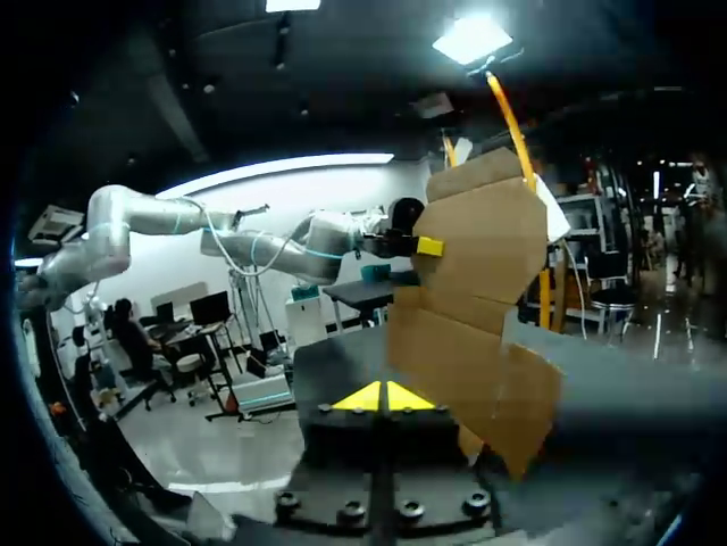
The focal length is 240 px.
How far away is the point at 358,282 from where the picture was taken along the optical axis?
2489mm

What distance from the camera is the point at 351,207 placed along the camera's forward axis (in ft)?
11.005

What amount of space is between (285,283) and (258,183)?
1.499m

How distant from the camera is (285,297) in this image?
9.813 feet

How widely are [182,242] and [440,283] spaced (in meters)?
3.551

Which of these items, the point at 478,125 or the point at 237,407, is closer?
the point at 237,407

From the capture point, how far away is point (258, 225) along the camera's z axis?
9.341 ft

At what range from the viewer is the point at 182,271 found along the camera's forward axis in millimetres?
2439

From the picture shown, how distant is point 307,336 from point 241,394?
1508mm

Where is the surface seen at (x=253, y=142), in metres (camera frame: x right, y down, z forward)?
(-1.875, -2.220, 2.659)

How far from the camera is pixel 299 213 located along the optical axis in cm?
306.3

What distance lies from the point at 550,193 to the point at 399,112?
10.285 ft

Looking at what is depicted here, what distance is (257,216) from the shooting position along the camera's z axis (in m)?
2.828

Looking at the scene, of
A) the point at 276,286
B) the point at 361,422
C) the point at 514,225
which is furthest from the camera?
the point at 276,286

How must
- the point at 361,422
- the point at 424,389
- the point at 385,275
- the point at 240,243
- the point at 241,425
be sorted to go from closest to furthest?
the point at 361,422
the point at 424,389
the point at 240,243
the point at 241,425
the point at 385,275

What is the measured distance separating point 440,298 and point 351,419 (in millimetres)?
291

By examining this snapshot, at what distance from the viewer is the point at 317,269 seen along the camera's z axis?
22.17 inches

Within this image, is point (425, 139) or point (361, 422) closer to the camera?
point (361, 422)

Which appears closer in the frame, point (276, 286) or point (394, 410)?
point (394, 410)

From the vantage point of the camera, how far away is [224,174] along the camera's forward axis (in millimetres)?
2267

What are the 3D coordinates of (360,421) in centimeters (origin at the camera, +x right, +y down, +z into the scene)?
(-0.7, 4.5, 7.4)

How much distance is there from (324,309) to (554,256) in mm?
3068

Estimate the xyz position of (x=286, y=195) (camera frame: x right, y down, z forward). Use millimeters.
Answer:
(-1309, -1363, 2968)
